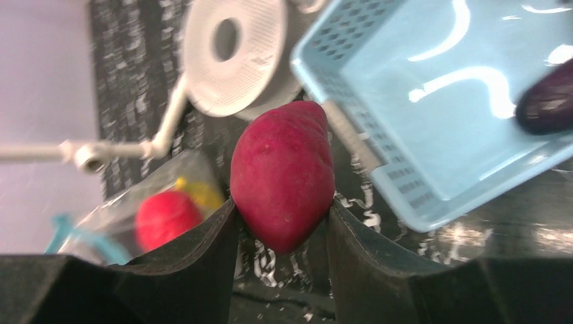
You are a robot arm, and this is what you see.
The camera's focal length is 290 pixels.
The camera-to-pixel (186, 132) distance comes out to 22 inches.
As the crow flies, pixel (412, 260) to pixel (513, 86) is 10 inches.
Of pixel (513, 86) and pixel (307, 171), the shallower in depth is pixel (307, 171).
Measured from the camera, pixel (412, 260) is 3 inches away.
